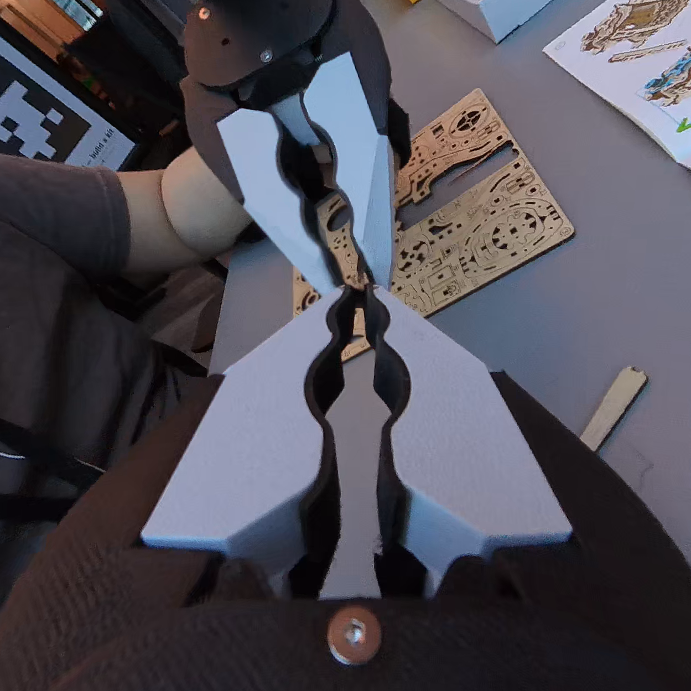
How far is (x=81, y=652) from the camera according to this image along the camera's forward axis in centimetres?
5.5

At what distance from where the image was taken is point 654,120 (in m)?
0.196

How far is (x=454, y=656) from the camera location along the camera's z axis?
5.0 centimetres

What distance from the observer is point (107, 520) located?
69 millimetres

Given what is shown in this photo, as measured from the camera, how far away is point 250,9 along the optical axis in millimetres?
188

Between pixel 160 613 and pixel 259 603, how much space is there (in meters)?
0.013

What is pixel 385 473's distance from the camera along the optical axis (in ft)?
0.247

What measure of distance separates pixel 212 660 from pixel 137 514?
27mm

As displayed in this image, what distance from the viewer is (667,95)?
0.646 feet

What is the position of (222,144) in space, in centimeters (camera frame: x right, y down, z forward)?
(-5.2, -8.7, 19.1)

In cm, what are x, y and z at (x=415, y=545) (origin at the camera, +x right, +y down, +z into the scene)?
(1.2, 3.2, 7.4)

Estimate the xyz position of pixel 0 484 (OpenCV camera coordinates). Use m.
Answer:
(-0.222, 0.089, 0.305)

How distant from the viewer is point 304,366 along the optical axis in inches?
3.85

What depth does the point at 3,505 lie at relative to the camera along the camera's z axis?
0.297m
